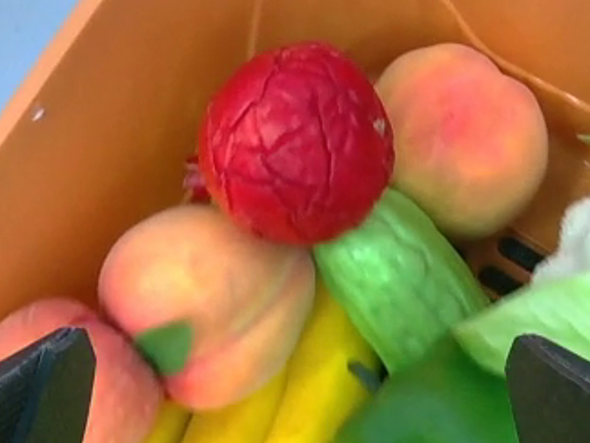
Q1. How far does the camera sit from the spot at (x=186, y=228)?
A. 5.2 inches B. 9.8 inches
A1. B.

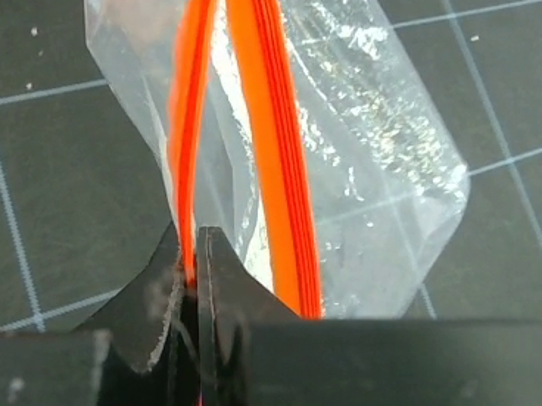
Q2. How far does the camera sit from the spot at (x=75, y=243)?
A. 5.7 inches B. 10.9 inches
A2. B.

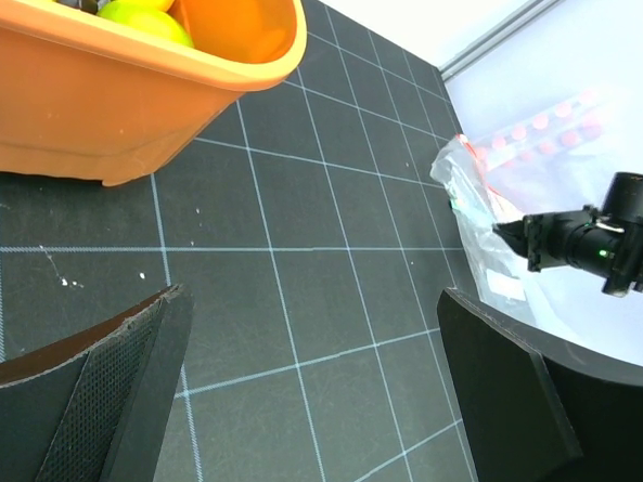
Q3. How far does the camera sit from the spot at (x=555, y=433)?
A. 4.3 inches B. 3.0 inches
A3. B.

